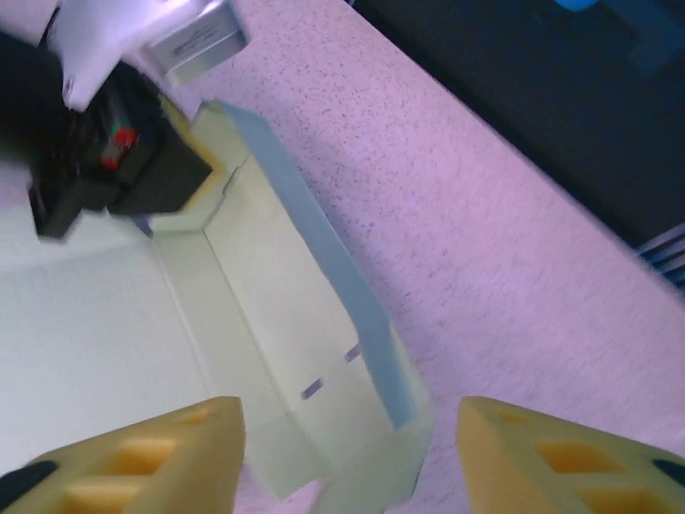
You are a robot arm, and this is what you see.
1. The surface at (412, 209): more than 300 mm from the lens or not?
yep
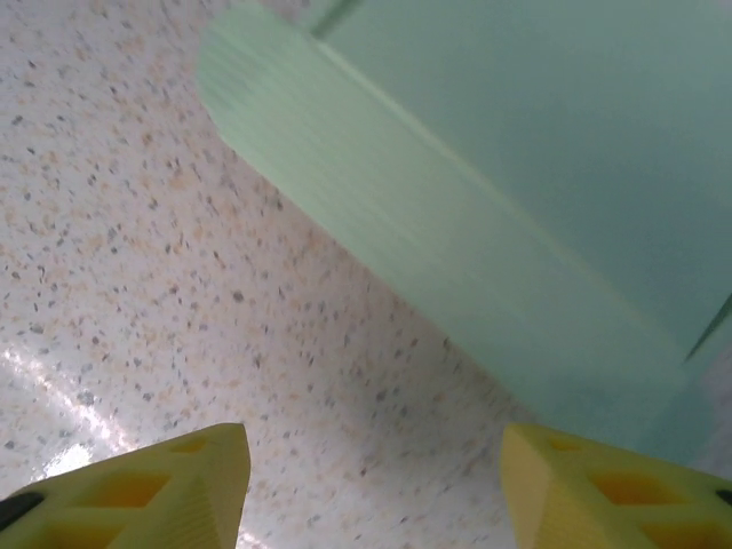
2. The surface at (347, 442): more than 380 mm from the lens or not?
nope
